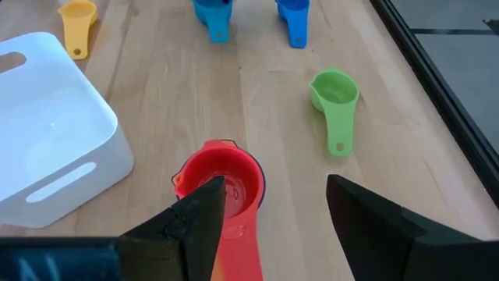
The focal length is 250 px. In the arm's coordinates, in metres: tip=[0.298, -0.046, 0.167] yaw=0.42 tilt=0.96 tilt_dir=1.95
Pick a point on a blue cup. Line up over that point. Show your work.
Blue cup: at (299, 19)
Spot straight below the gripper: (251, 258)
Error right in the picture: about 0.081 m
Error up in the picture: about 0.382 m
Picture right, in the arm's axes = (cos(yaw), sin(yaw)) = (cos(0.42), sin(0.42)) = (0.913, 0.408)
Picture up, in the arm's axes = (-sin(yaw), cos(yaw)) = (-0.408, 0.913)
Move = error right * picture right + error up * picture up = 0.081 * (0.913, 0.408) + 0.382 * (-0.408, 0.913) = (-0.082, 0.382) m
Goal = tip + move = (0.298, -0.046) + (-0.082, 0.382) = (0.216, 0.336) m
Distance to move = sqrt((-0.082)^2 + 0.382^2) = 0.391 m
Lined up to begin with (within 0.02 m)? 0.391 >= 0.02, so no
